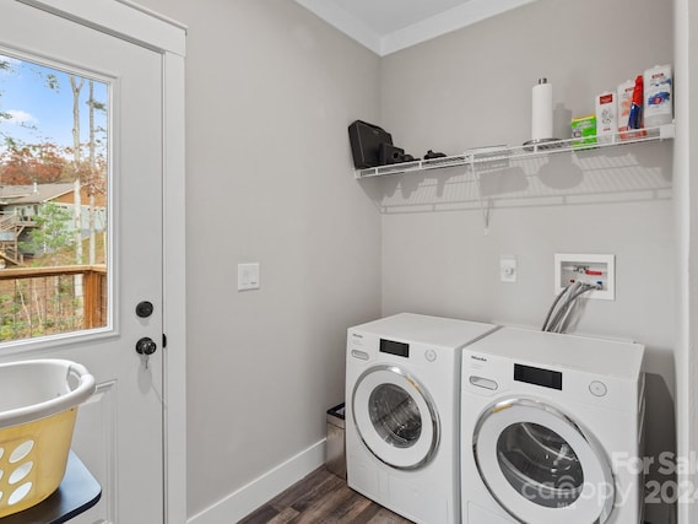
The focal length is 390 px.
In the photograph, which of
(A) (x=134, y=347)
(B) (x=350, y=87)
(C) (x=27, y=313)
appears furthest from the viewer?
(B) (x=350, y=87)

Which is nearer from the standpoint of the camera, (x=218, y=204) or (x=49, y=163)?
(x=49, y=163)

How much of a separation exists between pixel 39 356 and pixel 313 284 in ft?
4.10

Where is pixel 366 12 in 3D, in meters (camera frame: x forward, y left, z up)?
(2.34, -0.10, 1.48)

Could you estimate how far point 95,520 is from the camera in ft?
4.55

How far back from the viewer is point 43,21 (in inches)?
48.7

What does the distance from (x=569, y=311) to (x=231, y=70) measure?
198 cm

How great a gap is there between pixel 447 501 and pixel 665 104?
1.84 meters

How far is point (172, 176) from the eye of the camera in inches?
60.5

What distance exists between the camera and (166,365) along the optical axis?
1549 mm

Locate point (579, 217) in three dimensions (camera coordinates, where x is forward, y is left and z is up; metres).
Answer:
(1.96, -1.14, 0.22)

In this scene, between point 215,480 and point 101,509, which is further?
point 215,480

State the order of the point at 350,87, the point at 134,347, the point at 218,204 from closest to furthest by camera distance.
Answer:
the point at 134,347 → the point at 218,204 → the point at 350,87

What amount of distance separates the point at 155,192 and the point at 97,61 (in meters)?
0.47

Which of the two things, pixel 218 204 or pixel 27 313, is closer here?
pixel 27 313

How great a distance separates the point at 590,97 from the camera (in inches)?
75.0

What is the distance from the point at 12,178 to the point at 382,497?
1.97m

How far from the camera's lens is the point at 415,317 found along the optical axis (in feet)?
7.66

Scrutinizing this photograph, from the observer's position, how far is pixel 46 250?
1.27 metres

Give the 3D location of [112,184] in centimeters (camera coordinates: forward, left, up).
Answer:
(139, 84, 27)

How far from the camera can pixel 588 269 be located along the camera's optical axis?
6.35 feet

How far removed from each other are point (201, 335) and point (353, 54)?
74.4 inches

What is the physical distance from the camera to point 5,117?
46.7 inches
